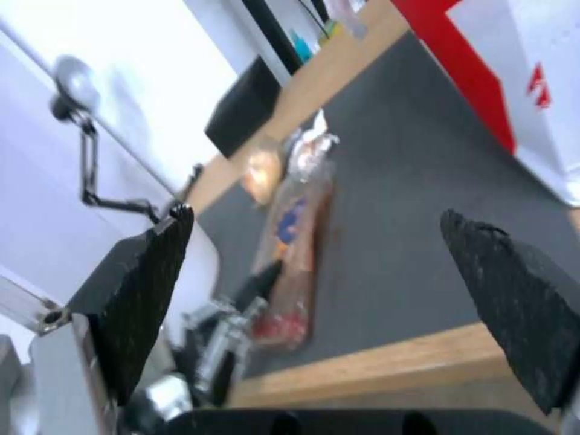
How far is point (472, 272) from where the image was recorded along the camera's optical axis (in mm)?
101

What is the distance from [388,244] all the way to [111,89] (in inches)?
41.83

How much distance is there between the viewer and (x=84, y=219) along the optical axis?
3.739 feet

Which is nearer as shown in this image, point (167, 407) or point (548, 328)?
point (548, 328)

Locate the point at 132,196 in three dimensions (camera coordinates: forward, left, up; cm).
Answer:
(117.7, 63.8, 6.2)

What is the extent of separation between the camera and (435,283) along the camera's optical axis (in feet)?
0.823

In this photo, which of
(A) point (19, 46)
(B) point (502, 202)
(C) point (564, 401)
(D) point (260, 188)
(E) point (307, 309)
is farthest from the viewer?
(A) point (19, 46)

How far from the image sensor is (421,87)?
391mm

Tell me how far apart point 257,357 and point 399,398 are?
18.5 cm

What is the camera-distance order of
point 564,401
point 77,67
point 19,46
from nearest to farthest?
point 564,401 < point 77,67 < point 19,46

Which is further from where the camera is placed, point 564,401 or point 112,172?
point 112,172

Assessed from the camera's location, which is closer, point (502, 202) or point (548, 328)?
point (548, 328)

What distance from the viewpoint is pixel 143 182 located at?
46.60 inches

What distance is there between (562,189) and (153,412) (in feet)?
1.186

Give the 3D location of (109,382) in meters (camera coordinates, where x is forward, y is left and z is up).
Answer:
(0.078, 0.049, -0.033)

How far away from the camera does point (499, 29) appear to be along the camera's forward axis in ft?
0.532

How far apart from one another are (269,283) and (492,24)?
0.267 m

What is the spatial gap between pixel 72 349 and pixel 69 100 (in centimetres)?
96.0

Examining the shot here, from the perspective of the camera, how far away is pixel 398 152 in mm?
364

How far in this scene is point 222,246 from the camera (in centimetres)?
59.8

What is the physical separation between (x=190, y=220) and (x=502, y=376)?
21.9 cm

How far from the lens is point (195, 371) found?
288 mm

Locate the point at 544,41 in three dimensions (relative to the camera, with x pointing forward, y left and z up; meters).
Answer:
(0.158, -0.137, 0.071)
